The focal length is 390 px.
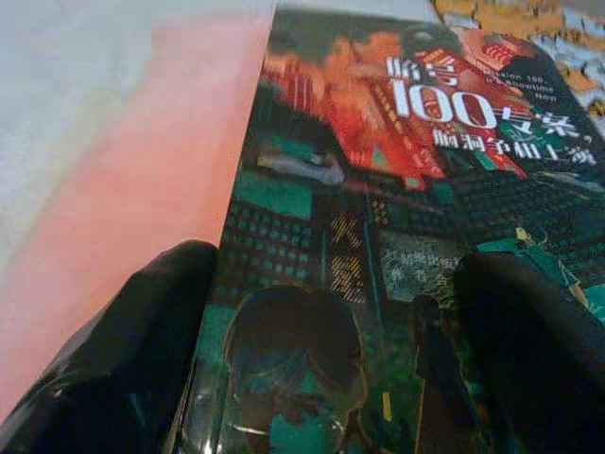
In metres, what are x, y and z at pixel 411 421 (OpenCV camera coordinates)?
(0.022, 0.040, 0.079)

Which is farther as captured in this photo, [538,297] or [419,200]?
[419,200]

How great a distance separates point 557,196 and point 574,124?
4.4 cm

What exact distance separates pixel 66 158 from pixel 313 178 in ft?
0.843

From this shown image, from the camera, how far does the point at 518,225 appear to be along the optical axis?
111 mm

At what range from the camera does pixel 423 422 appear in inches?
3.12

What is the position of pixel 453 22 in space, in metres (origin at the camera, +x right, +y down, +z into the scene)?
(0.266, -0.370, 0.690)

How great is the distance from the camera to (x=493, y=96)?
0.483 feet

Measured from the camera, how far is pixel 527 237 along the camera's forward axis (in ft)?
0.357

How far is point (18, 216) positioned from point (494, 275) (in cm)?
27.8

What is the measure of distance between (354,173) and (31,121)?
323mm

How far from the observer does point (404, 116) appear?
5.26 inches

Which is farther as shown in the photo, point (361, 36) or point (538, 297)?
point (361, 36)

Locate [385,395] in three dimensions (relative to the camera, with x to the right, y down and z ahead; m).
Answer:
(0.017, 0.035, 0.081)

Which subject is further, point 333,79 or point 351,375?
point 333,79

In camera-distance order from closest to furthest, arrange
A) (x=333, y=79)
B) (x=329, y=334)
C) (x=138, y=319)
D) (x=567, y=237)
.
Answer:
(x=138, y=319) < (x=329, y=334) < (x=567, y=237) < (x=333, y=79)

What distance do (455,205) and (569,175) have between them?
0.047 m

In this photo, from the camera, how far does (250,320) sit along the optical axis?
88 millimetres

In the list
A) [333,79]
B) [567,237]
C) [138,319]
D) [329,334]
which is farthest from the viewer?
[333,79]

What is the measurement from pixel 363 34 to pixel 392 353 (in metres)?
0.132

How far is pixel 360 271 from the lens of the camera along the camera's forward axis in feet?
0.316

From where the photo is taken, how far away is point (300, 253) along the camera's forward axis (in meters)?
0.098

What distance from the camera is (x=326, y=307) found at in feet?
0.294
